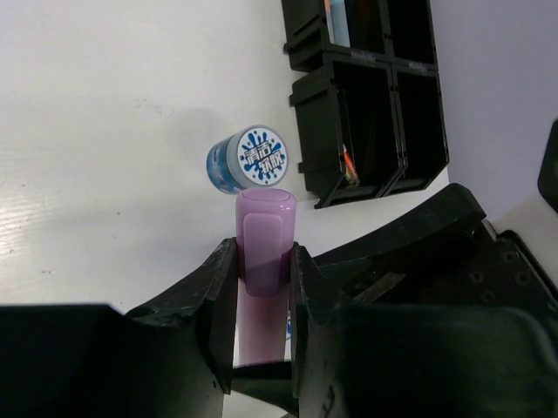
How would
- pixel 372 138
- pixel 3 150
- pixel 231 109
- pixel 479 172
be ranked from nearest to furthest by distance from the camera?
pixel 3 150, pixel 231 109, pixel 372 138, pixel 479 172

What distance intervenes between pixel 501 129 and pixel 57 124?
68.7 cm

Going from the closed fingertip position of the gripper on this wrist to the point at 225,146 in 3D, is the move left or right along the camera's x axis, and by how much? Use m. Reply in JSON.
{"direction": "left", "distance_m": 0.048}

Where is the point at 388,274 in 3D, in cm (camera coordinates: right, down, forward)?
(5.4, 3.1, 16.9)

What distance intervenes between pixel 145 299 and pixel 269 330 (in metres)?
0.222

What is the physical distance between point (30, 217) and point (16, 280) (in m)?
0.053

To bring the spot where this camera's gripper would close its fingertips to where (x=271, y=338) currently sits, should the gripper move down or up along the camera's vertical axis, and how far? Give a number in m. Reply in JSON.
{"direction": "down", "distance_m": 0.043}

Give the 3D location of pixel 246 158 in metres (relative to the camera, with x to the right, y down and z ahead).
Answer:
(-0.032, -0.051, 0.330)

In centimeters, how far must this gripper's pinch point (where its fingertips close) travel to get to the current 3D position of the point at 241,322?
3.8

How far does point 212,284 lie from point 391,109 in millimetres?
423

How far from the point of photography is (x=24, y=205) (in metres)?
0.284

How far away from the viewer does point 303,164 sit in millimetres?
446

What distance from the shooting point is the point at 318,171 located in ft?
1.413

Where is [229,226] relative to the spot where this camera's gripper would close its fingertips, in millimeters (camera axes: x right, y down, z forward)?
(-50, 0, 244)

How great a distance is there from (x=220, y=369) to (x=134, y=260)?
0.873 ft

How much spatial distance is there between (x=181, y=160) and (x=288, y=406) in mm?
283

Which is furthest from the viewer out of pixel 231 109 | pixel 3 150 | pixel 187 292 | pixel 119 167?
pixel 231 109

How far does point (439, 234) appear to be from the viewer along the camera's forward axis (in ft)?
0.501

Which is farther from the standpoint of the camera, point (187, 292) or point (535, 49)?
point (535, 49)

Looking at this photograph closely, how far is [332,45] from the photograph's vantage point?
393mm

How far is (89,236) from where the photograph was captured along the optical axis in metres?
0.311

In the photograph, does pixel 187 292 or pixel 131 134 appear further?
pixel 131 134

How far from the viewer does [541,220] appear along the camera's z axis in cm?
13.6

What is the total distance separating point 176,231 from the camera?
1.173 feet

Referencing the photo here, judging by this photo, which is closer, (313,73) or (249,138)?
(249,138)

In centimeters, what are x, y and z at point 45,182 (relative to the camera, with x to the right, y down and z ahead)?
(-20.2, -2.6, 29.3)

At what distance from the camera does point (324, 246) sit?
0.474 m
